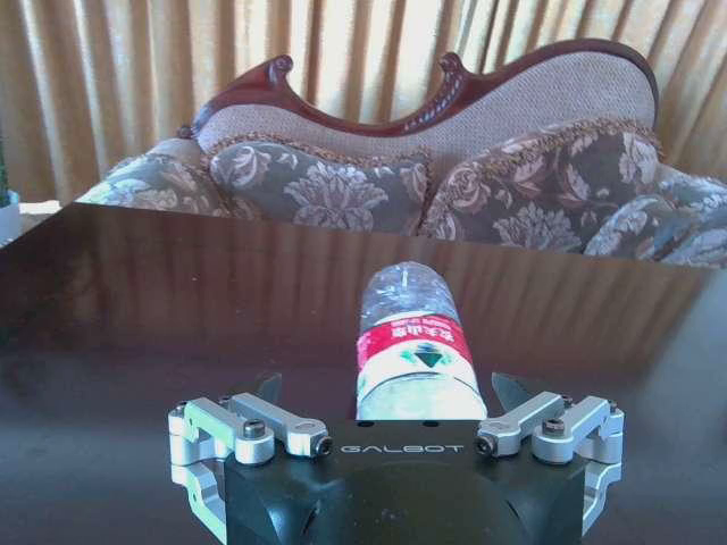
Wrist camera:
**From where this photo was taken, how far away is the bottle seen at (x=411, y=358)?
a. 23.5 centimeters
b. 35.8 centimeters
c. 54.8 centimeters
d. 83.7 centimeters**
a. 23.5 centimeters

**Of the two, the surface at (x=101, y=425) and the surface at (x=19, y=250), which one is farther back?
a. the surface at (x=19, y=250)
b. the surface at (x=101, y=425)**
a. the surface at (x=19, y=250)

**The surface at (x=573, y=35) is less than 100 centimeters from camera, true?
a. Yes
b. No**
b. No

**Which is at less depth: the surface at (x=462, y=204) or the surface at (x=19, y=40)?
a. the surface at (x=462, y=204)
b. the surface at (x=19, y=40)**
a. the surface at (x=462, y=204)

